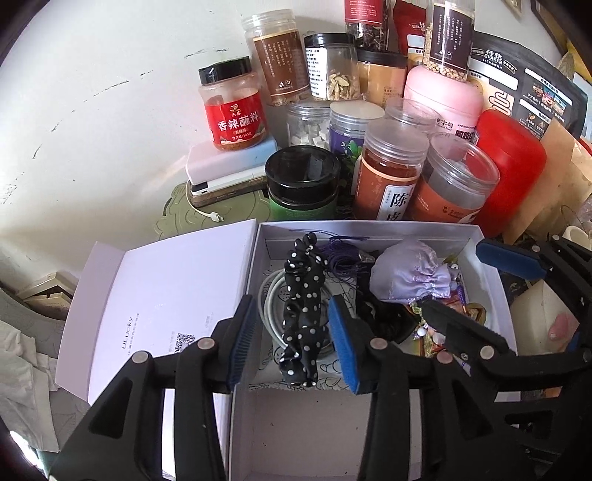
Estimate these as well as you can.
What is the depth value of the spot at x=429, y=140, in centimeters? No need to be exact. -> About 18 centimeters.
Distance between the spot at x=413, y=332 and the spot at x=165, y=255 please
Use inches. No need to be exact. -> About 10 inches.
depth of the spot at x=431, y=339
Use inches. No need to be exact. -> About 6 inches.
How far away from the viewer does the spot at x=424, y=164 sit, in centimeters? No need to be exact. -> About 19 centimeters.
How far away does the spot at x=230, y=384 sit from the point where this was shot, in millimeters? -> About 65 millimeters.
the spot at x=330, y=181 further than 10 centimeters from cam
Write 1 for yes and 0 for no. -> 1
